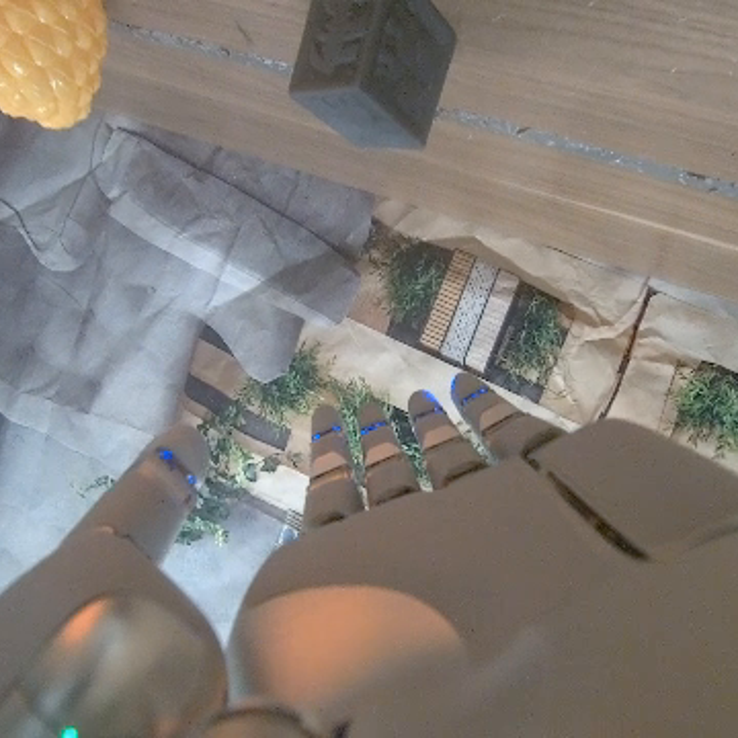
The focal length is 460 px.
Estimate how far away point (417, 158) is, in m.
0.417
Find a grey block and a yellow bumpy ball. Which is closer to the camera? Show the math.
Grey block: pixel (378, 42), depth: about 20.2 cm
Yellow bumpy ball: pixel (21, 48), depth: about 26.5 cm
Comparison: 20.2 < 26.5
Answer: grey block
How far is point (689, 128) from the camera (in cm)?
24.2
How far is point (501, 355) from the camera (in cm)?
55.7
